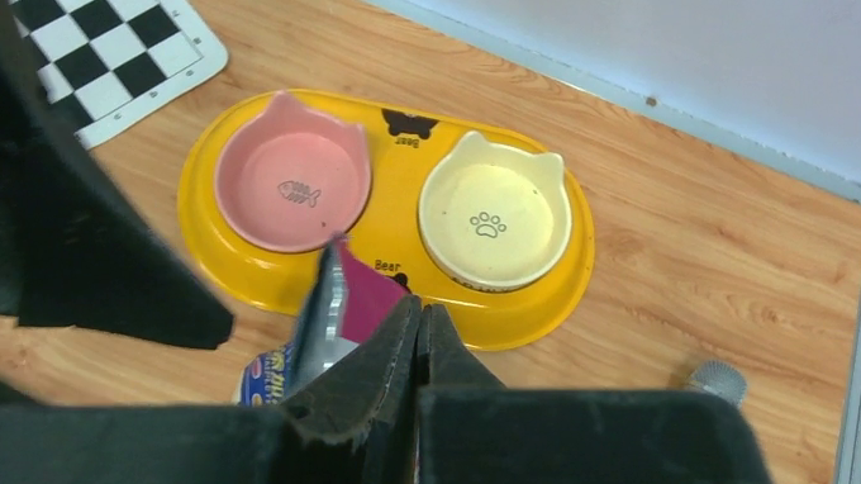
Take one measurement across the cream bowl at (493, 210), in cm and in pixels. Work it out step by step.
Real size ~ 12.9 cm
Edges: (421, 194), (571, 237)
Size in pixels = sqrt((571 - 421)**2 + (237 - 194)**2) = 156 px
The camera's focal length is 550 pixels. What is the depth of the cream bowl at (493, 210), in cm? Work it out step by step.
Distance = focal length * real size / size in pixels = 550 * 12.9 / 156 = 45.5 cm
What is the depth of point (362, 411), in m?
0.08
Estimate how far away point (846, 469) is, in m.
0.51
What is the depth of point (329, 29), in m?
0.54
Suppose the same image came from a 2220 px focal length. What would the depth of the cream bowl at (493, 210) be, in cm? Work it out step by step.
Distance = focal length * real size / size in pixels = 2220 * 12.9 / 156 = 183.6 cm
